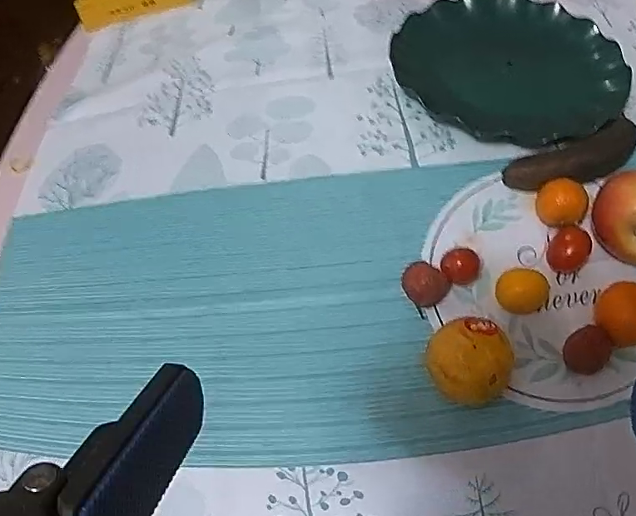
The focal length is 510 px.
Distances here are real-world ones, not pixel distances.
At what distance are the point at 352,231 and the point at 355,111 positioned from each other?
140 millimetres

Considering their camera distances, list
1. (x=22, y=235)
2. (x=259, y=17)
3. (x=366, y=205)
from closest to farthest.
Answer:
(x=366, y=205) → (x=22, y=235) → (x=259, y=17)

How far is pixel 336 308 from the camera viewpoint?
15.31 inches

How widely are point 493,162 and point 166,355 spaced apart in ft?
1.063

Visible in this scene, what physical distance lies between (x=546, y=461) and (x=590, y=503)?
45mm

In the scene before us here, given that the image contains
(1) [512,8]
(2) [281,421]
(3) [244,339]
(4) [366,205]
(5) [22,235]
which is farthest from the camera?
(1) [512,8]

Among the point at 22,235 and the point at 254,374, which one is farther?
the point at 22,235

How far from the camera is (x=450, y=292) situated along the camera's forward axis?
1.241 ft

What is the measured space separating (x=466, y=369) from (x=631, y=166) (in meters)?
0.272

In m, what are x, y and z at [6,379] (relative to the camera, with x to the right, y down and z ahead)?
(-0.291, 0.113, 0.399)

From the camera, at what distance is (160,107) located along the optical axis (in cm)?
53.7

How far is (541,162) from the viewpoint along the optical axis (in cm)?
39.9

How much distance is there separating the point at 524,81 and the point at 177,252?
379 millimetres

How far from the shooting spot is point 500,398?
0.333 metres

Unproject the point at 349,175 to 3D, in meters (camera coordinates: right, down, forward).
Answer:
(0.027, -0.073, 0.450)

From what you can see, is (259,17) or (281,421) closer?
(281,421)

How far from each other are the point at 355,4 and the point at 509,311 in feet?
1.442

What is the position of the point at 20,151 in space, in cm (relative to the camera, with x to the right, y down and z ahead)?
(-37.4, -12.1, 54.8)

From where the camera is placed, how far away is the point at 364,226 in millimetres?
421

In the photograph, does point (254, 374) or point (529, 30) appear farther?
point (529, 30)

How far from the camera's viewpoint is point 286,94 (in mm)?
516

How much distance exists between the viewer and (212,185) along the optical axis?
0.468 m

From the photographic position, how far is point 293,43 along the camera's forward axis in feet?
1.842
